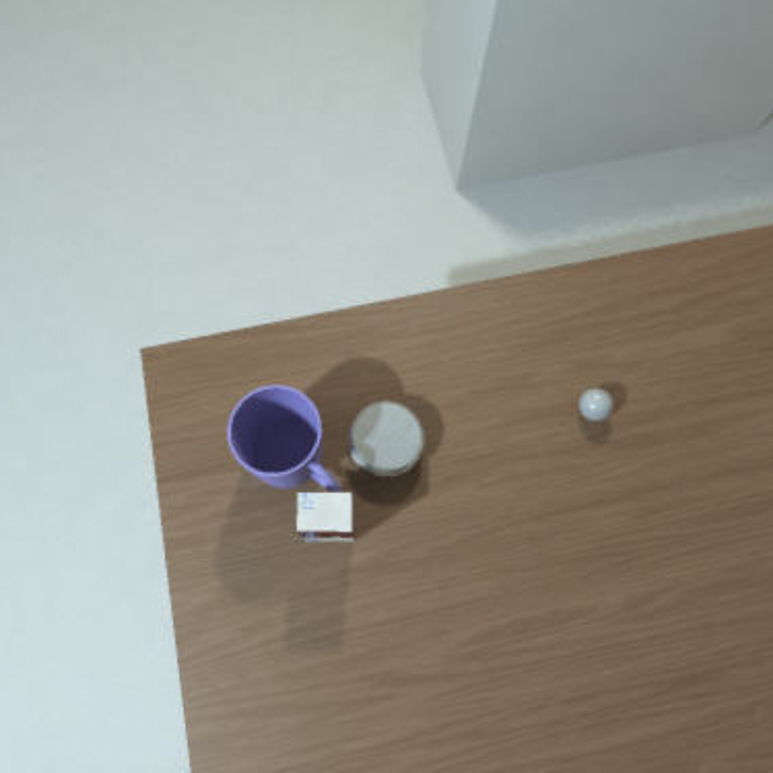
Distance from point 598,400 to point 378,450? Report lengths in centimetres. about 26.0 cm
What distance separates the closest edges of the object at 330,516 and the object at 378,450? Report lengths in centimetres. about 4.0 cm
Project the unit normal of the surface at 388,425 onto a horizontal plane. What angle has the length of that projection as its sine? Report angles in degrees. about 0 degrees
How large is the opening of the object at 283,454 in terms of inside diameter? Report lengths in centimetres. about 8.9 cm
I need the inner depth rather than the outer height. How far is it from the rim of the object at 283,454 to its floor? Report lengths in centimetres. about 10.9 cm
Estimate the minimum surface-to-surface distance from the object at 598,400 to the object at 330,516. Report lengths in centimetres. about 28.7 cm
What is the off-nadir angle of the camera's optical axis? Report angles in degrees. about 18 degrees
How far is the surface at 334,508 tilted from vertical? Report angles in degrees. about 90 degrees
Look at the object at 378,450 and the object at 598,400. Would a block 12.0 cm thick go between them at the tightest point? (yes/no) yes
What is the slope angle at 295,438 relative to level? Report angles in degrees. about 0 degrees
